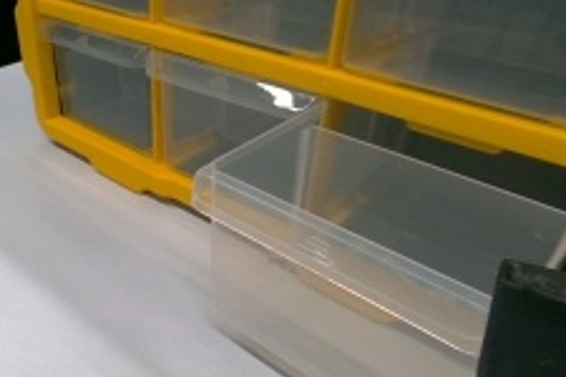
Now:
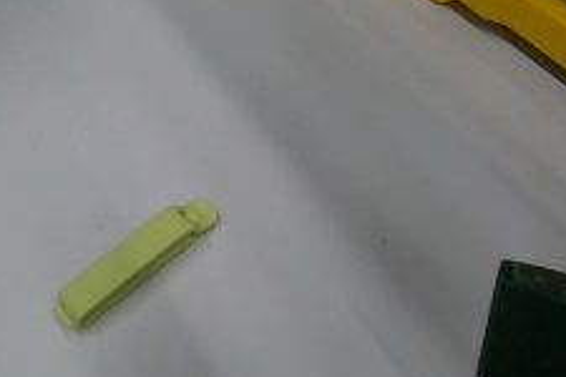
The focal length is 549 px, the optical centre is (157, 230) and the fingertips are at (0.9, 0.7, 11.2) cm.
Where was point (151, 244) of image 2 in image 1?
out of view
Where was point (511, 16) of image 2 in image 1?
[173, 192]
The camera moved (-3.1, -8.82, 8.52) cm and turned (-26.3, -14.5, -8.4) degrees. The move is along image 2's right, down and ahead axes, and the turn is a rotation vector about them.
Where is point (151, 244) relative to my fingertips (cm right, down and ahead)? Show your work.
Same point in image 1: out of view, so can't triangulate
Estimated depth: about 19.4 cm
Right of the camera = (x - centre x) * depth / focal length = (151 - 157) * 19.4 / 549 = -0.2 cm
Down from the camera = (y - centre y) * depth / focal length = (244 - 230) * 19.4 / 549 = 0.5 cm
Offset = (right, down, depth) - fingertips = (-0.2, 0.5, 19.4) - (0.9, 0.7, 11.2) = (-1.1, -0.2, 8.2) cm
If I closed now, would that point be between the fingertips? no
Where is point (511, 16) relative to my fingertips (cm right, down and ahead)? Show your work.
Same point in image 1: (173, 192)
Lens distortion: small
Corrected for the turn = (173, 192) rotated by (26.3, 14.5, 8.4) degrees = (361, -84)
Parallax in x = 361 - 511 = -150 px
Pixels from centre = 361 - 157 = 204 px
Depth = (focal length * move right - pixels from centre * move ahead) / parallax = (549 * (-3.1) - 204 * 8.52) / (-150) = (-1701.9 - 1738.08) / (-150) = -3439.98 / (-150) = 22.9 cm
Right of the camera: about 14.9 cm
Down from the camera: about -9.1 cm
Offset = (right, down, depth) - fingertips = (14.9, -9.1, 22.9) - (0.9, 0.7, 11.2) = (14.0, -9.8, 11.7) cm
If I closed now, would that point be between the fingertips? no
